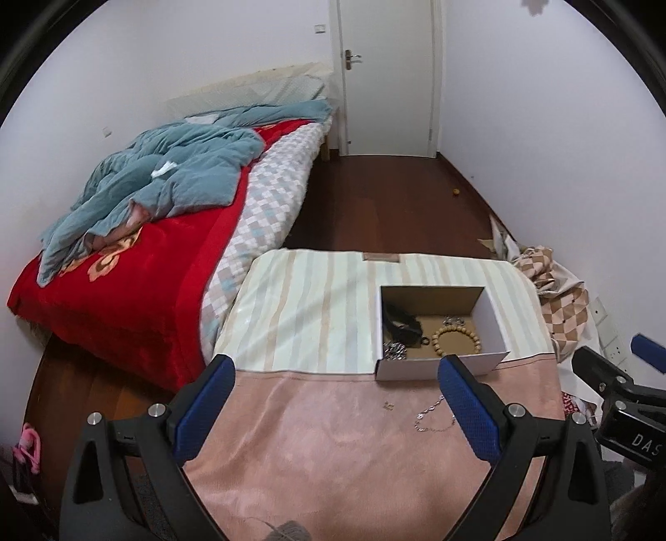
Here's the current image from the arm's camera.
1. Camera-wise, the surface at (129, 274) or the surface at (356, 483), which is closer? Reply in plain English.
In this photo, of the surface at (129, 274) and the surface at (356, 483), the one closer to the camera is the surface at (356, 483).
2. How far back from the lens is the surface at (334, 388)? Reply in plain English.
The photo places the surface at (334, 388) at a depth of 33.1 cm.
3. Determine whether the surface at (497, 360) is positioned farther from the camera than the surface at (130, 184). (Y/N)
N
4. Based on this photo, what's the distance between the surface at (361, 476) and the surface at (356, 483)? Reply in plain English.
A string stretched from the surface at (361, 476) to the surface at (356, 483) would measure 1.1 cm.
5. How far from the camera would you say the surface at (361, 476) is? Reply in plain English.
The surface at (361, 476) has a depth from the camera of 24.3 cm.
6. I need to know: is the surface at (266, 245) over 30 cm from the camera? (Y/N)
Y
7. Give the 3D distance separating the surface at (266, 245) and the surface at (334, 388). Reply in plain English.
The real-world distance between the surface at (266, 245) and the surface at (334, 388) is approximately 37.2 cm.
